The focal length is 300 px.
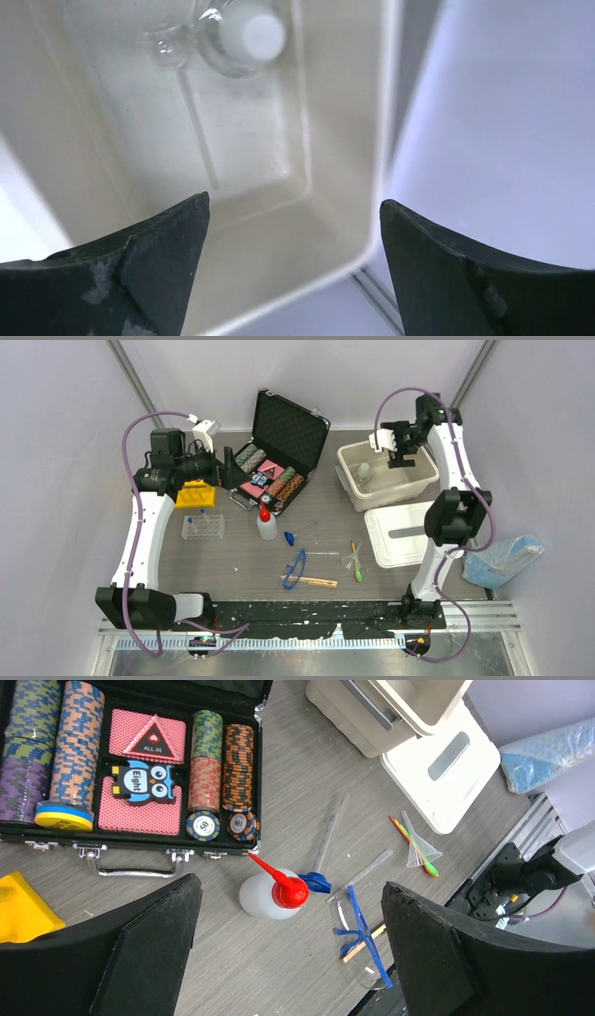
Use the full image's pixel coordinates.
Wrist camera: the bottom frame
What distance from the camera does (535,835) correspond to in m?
0.712

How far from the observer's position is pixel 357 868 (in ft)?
1.660

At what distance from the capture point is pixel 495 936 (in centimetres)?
7.9

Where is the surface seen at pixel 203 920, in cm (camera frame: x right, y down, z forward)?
(-12.5, 9.5, 39.9)

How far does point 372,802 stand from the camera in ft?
1.776

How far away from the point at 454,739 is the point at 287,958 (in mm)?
556

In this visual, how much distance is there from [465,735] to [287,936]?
0.575 m

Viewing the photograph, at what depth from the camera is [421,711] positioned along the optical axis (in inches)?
20.97

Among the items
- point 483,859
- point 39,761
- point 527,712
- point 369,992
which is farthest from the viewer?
point 527,712

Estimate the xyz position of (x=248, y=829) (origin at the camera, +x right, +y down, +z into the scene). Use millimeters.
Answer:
(-65, -26, 406)

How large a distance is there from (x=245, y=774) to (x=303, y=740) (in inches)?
5.84

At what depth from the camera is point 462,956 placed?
0.256 feet

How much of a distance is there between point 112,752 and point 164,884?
0.586 feet

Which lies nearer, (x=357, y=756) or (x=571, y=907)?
(x=357, y=756)

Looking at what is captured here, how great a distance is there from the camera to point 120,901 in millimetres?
367

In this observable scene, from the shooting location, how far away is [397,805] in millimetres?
564

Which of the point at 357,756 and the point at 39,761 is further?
the point at 357,756

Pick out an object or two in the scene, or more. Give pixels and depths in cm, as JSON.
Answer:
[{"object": "red-capped squeeze bottle", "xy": [270, 896], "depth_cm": 32.6}]
